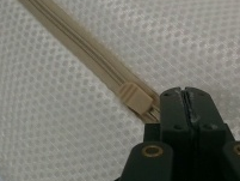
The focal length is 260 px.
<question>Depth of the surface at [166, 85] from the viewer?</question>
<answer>About 4 in from the camera.</answer>
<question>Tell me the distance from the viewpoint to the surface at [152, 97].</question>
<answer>Close to 4 in.</answer>
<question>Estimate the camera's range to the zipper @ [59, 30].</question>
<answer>The depth is 6 in.</answer>
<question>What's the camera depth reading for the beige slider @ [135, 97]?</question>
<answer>Its depth is about 4 in.</answer>
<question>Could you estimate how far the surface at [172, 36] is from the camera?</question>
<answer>That's 4 in.</answer>
